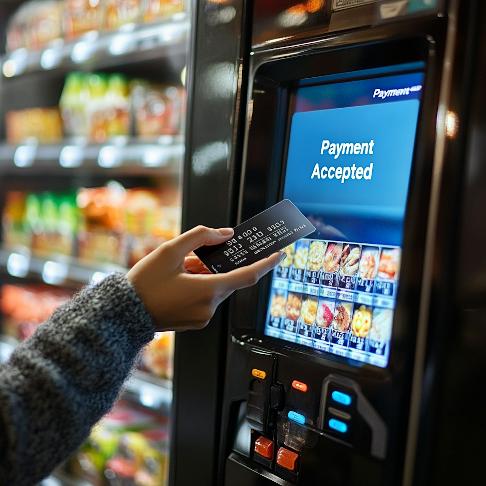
The depth of the black credit card seen at (257, 238) is 24.7 inches.
The length of the black credit card seen at (257, 238) is about 3.5 inches.
Physically, the screen bezel seen at (272, 181) is about 9.9 inches in length.
Measured from the camera, the screen bezel seen at (272, 181) is 26.5 inches away.
